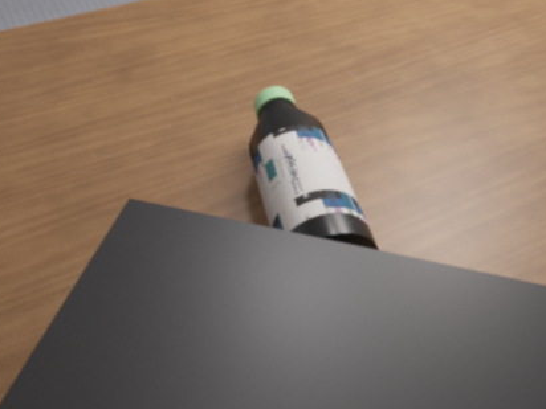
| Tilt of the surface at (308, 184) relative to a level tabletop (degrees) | 11 |
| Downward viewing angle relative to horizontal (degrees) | 45 |
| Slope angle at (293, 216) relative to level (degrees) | 41 |
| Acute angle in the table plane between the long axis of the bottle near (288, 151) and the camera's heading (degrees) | 13 |
